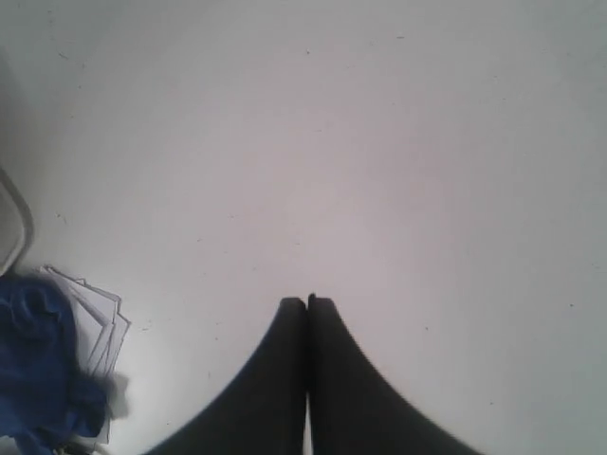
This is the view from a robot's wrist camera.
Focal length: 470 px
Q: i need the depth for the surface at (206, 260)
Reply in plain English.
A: The camera sees the surface at (206, 260) at a depth of 42.7 cm.
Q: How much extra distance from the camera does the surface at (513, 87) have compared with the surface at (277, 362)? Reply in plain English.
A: From the camera, the surface at (513, 87) is more distant than the surface at (277, 362) by 23.0 cm.
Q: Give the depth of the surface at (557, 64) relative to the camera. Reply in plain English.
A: Measured from the camera, the surface at (557, 64) is 30.3 cm away.
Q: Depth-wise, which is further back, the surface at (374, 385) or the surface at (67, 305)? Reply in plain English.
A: Of the surface at (374, 385) and the surface at (67, 305), the one with the larger depth is the surface at (67, 305).
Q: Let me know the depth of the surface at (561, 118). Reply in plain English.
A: The range from the camera to the surface at (561, 118) is 30.4 cm.
